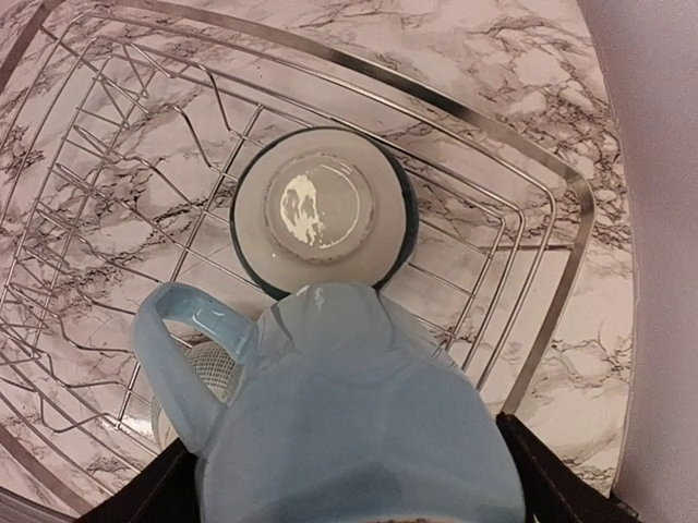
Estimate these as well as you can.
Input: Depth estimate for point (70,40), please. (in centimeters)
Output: 29.5 centimeters
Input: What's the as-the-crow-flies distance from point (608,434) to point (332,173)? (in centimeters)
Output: 33.0 centimeters
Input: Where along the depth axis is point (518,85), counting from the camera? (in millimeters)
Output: 276 millimeters
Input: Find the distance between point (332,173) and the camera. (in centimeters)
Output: 18.4 centimeters
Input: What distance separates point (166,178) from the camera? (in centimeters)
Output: 28.0 centimeters
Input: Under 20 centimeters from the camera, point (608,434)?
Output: no
